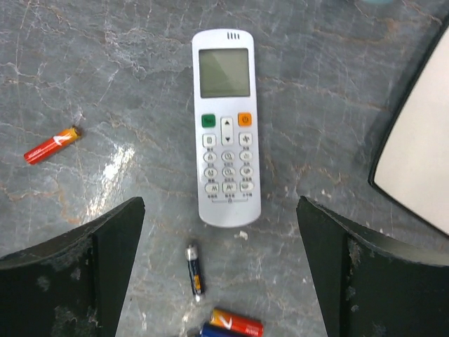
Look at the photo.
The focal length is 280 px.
**The white remote control — real length in centimetres?**
I make the white remote control about 14.7 cm.

**Determine the physical width of the white remote control. Use centimetres.**
I'd estimate 4.5 cm.

**Estimate the true distance between the white remote control at (224, 126) and the white napkin at (421, 154). Use centimetres.**
My estimate is 16.0 cm.

**How far off is the white remote control from whoever took this picture in centimetres?**
It's 19.9 cm away.

